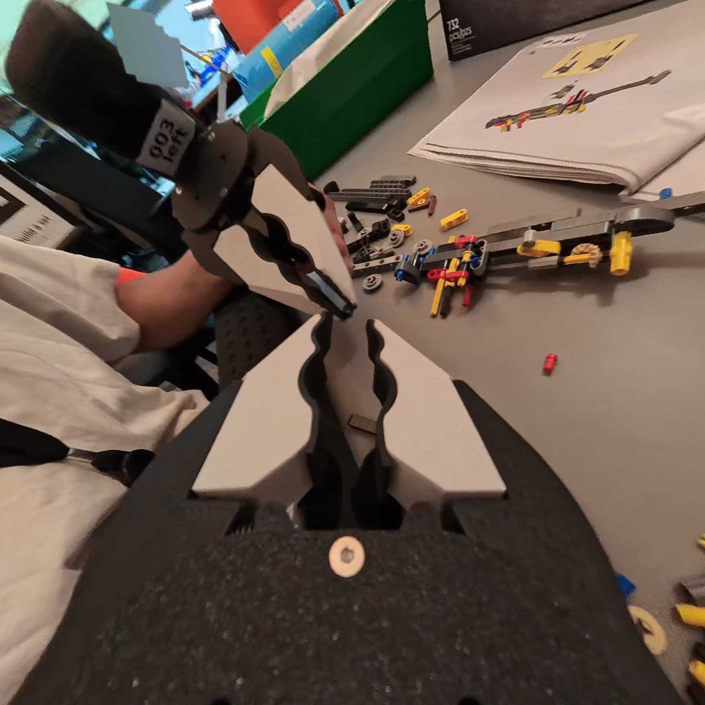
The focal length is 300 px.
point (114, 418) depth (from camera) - 25 cm.
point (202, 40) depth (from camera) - 330 cm.
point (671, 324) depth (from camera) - 15 cm.
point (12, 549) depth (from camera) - 16 cm.
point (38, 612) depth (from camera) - 15 cm.
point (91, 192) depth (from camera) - 103 cm.
